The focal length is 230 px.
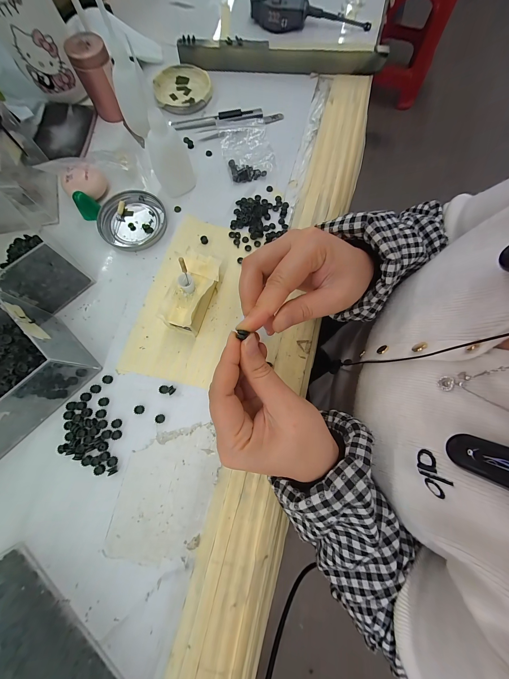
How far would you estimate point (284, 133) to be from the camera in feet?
1.07

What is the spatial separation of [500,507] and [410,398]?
0.07 meters

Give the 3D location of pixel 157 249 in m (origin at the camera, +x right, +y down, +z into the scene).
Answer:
(-0.116, -0.109, 0.280)

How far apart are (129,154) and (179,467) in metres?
0.38

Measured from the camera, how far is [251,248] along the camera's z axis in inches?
11.13

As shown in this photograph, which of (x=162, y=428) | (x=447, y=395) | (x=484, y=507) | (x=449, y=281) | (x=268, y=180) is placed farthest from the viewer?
(x=268, y=180)

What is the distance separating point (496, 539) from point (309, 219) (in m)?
0.31

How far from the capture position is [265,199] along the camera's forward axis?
29.9 centimetres

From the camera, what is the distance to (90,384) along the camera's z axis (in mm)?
242

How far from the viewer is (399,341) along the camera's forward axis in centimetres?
21.1

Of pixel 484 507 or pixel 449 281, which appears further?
pixel 449 281

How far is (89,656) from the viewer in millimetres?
189

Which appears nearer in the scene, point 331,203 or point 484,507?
point 484,507

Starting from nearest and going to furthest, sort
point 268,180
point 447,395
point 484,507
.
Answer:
point 484,507
point 447,395
point 268,180

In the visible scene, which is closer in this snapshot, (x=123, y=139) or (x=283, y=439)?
(x=283, y=439)

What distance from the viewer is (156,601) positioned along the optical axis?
203 millimetres

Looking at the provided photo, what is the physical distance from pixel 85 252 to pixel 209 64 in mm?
335

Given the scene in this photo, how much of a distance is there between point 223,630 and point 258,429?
0.19 meters

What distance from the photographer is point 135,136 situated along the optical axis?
1.040 feet

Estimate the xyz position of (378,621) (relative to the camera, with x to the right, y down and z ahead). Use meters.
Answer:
(0.104, 0.235, 0.194)

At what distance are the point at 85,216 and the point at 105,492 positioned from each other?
0.31 metres

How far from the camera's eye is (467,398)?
0.15m

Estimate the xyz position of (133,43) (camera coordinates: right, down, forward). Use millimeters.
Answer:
(-178, -438, 343)
